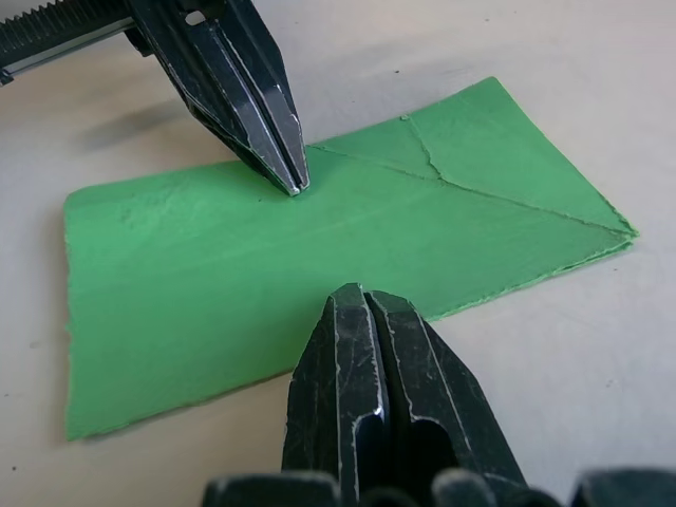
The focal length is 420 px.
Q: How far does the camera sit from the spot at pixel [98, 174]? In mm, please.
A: About 142 mm.
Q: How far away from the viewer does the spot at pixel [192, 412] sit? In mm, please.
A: Around 93 mm.
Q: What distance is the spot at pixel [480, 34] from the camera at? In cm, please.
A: About 17.5 cm from the camera.
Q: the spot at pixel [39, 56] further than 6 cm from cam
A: Yes.
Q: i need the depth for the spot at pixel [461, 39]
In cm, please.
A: Looks like 17.3 cm.
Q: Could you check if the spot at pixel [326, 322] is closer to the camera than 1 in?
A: No.
